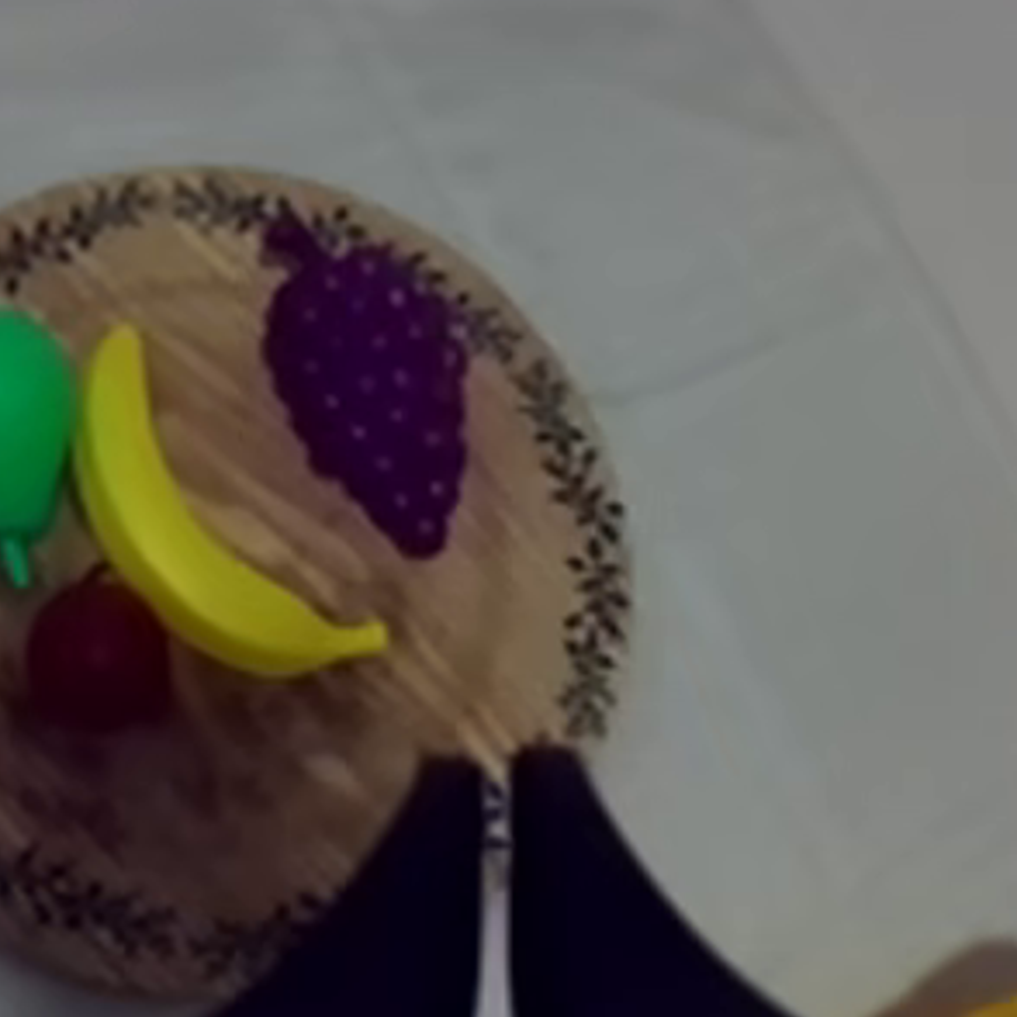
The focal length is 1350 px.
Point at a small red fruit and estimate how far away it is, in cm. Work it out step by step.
Pixel: (95, 634)
Endpoints: (90, 573), (102, 731)
Span in the image = sqrt((102 - 90)^2 + (731 - 573)^2) = 158 px
Actual span: about 5.0 cm
Depth = focal length * actual span / span in the image = 1350 * 5.0 / 158 = 42.7 cm
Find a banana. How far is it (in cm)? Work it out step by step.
Pixel: (209, 593)
Endpoints: (83, 400), (310, 670)
Span in the image = sqrt((310 - 83)^2 + (670 - 400)^2) = 353 px
Actual span: about 11.8 cm
Depth = focal length * actual span / span in the image = 1350 * 11.8 / 353 = 45.1 cm
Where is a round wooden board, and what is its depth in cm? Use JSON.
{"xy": [143, 852], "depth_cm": 41.9}
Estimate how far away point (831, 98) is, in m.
0.617
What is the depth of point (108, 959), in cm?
40.0
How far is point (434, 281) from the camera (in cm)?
51.2
